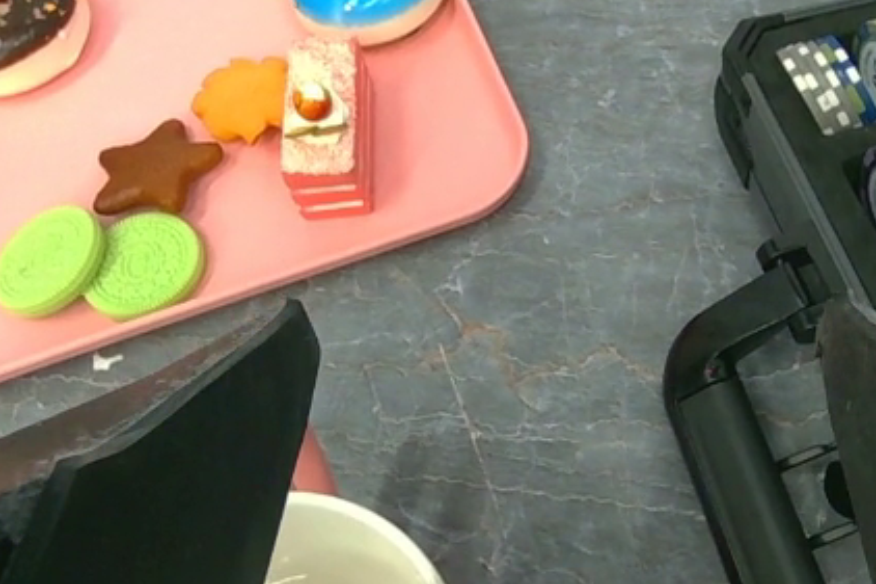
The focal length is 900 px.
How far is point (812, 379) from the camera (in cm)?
31.4
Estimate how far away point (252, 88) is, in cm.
36.3
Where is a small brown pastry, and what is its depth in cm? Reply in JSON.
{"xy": [154, 167], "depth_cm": 35.1}
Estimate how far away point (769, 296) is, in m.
0.289
